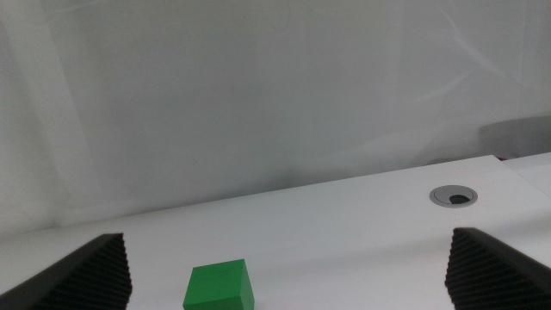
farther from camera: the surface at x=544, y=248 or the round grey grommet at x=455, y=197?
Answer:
round grey grommet at x=455, y=197
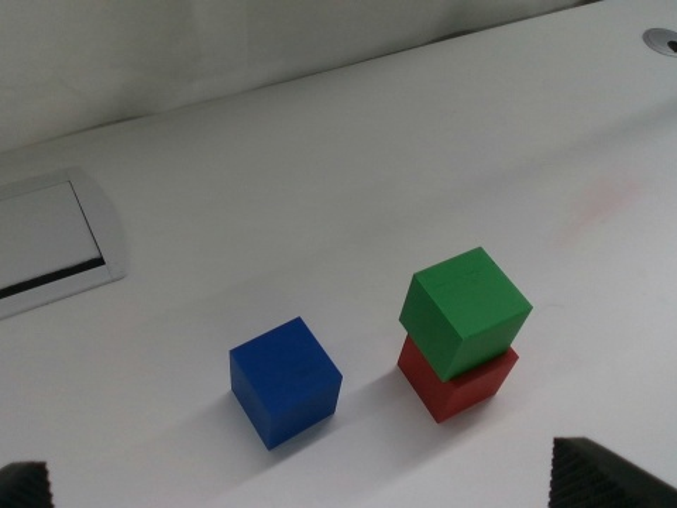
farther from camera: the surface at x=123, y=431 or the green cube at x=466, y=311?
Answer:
surface at x=123, y=431
